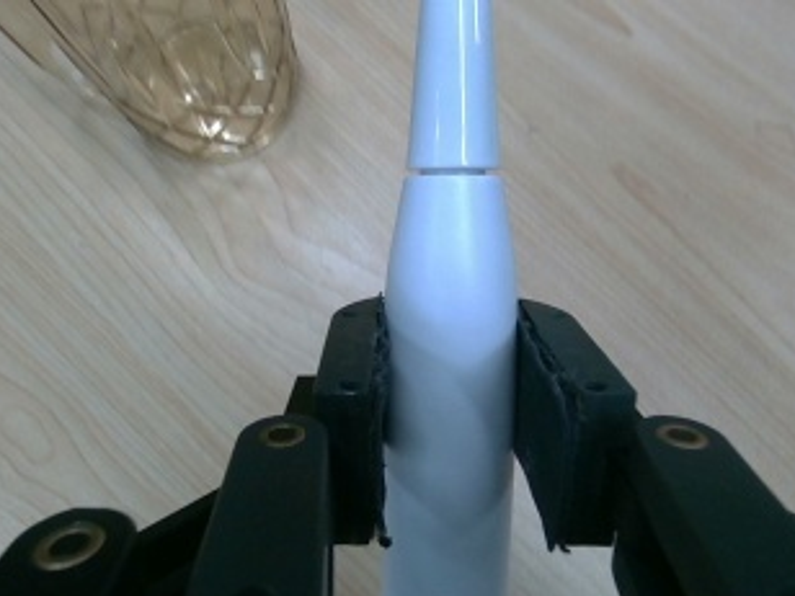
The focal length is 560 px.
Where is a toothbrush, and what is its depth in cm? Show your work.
Location: (450, 295)
Edge pixels: (385, 309), (514, 310)
Size in pixels = √((514 - 385)² + (310 - 309)²) = 129 px
Real size ≈ 2.2 cm
Distance = focal length · real size / size in pixels = 560 · 2.2 / 129 = 9.6 cm
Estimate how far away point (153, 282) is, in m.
0.212
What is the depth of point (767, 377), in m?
0.202
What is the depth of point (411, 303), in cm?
9.2
